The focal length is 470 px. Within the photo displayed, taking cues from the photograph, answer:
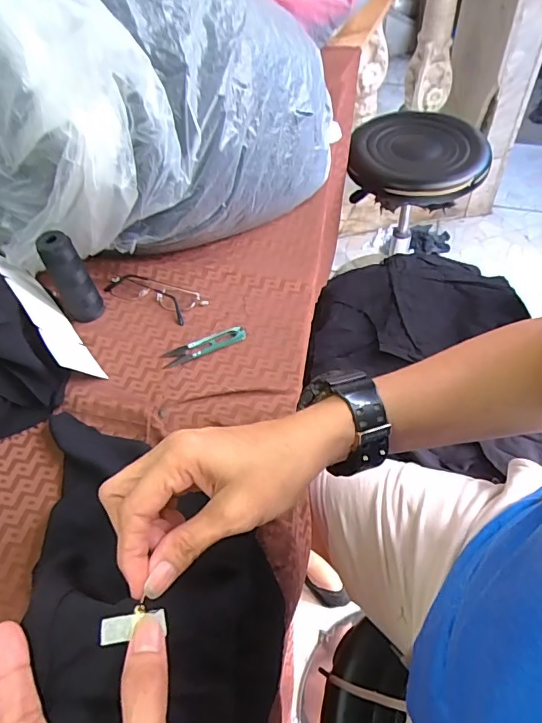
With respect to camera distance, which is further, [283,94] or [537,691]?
[283,94]

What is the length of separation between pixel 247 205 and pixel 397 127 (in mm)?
699

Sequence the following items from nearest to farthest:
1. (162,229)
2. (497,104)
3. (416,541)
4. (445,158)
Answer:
(416,541) < (162,229) < (445,158) < (497,104)

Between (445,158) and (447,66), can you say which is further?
(447,66)

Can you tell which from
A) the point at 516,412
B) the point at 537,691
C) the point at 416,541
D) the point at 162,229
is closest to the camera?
the point at 537,691

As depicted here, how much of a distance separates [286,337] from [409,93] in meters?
1.26

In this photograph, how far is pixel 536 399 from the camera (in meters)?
0.33

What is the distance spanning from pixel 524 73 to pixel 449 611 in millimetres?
1402

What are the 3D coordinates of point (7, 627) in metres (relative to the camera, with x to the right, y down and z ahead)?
(-0.132, 0.133, 0.233)

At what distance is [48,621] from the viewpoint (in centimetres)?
24.0

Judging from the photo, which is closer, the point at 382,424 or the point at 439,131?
the point at 382,424

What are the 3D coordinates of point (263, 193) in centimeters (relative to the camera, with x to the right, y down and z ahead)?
(-1.0, -21.8, 60.6)

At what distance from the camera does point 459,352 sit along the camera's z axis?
0.34m

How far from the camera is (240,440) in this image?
0.26m

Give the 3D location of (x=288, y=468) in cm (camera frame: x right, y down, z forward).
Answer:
(1.0, 6.1, 26.2)

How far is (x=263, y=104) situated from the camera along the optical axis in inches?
21.52

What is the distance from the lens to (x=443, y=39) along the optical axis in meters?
1.29

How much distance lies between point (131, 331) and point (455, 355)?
1.271 feet

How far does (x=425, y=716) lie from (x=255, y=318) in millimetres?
419

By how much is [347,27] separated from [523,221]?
97.0 centimetres

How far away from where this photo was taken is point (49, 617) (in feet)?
0.79

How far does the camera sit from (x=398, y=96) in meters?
2.15

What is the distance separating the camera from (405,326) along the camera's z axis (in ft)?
2.31
